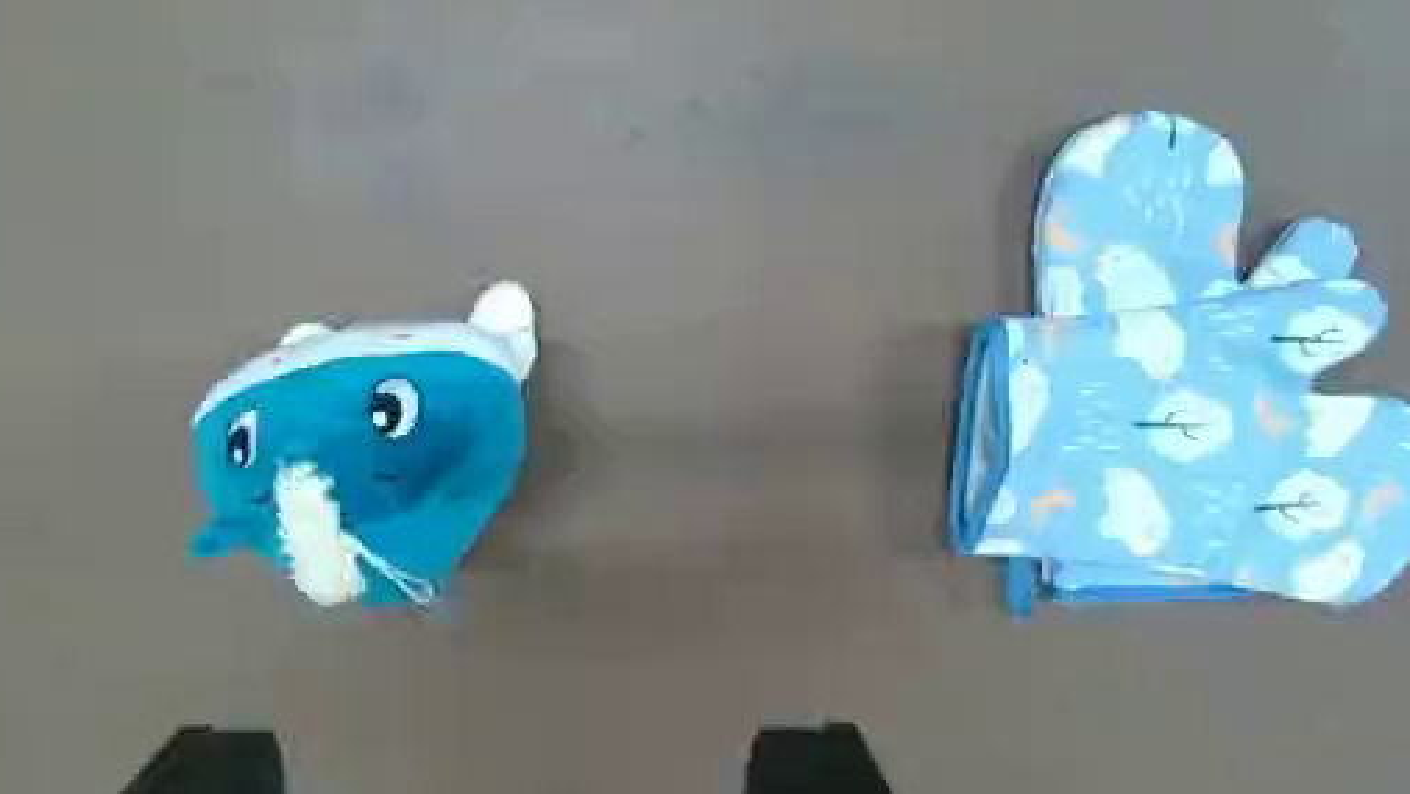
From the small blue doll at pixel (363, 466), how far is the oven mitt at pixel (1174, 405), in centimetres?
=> 41.3 centimetres
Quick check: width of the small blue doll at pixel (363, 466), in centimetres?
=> 13.6 centimetres
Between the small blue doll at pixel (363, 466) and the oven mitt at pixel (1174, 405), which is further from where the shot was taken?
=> the oven mitt
